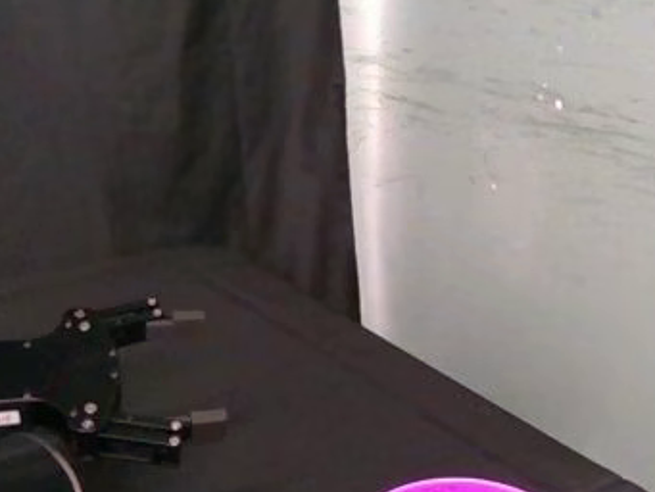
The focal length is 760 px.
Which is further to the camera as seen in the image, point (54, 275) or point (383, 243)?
point (383, 243)

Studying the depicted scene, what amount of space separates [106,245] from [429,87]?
452 mm

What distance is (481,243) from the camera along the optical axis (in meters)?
0.988

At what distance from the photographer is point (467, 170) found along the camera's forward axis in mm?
981

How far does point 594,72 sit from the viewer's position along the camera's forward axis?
0.797m

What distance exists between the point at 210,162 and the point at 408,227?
0.978 ft

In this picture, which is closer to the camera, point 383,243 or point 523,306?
point 523,306

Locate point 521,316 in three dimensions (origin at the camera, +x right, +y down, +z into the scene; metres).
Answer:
(0.250, 0.090, 0.954)

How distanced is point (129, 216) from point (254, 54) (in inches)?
9.93

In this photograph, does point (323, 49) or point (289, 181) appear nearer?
point (323, 49)

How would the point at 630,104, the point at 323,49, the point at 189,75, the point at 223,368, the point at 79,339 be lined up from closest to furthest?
the point at 79,339 → the point at 223,368 → the point at 630,104 → the point at 189,75 → the point at 323,49

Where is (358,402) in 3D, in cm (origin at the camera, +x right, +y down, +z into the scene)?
(2.5, 12.5, 59.5)

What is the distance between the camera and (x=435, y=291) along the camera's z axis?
108.4cm

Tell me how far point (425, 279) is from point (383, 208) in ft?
0.421

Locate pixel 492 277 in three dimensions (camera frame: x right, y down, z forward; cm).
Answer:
(21.8, 4.2, 98.4)

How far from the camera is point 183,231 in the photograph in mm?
980

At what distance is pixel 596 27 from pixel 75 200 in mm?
600

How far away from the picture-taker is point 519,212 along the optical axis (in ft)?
3.016

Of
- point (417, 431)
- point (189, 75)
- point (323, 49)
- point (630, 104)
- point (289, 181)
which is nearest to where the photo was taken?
point (417, 431)

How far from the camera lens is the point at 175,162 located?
95.0 cm

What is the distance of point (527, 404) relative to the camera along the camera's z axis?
0.979m

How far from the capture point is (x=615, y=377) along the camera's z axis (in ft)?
2.779

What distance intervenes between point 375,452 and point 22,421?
24.1cm
